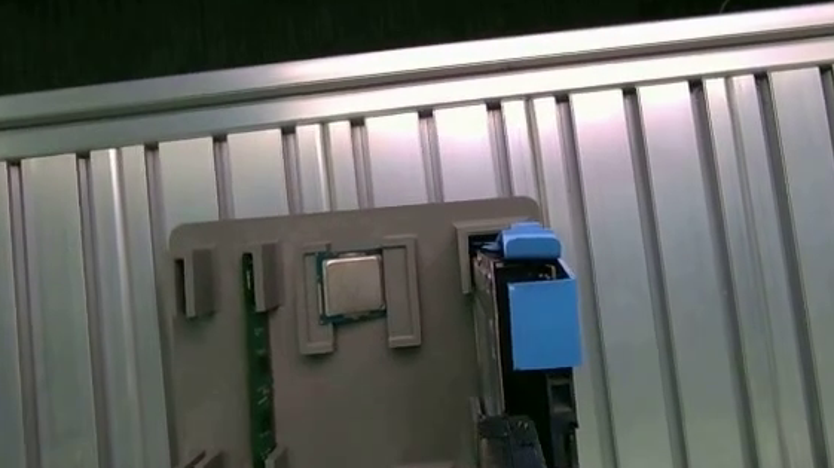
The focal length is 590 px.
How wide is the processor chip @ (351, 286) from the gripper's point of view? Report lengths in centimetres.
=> 3.1 centimetres.
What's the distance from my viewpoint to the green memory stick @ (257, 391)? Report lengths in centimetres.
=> 30.0 centimetres.
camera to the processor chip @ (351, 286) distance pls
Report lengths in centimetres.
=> 31.3 centimetres.
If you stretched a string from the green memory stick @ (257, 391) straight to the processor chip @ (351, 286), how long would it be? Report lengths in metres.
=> 0.071 metres.
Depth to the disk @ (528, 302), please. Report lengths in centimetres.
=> 17.4 centimetres.
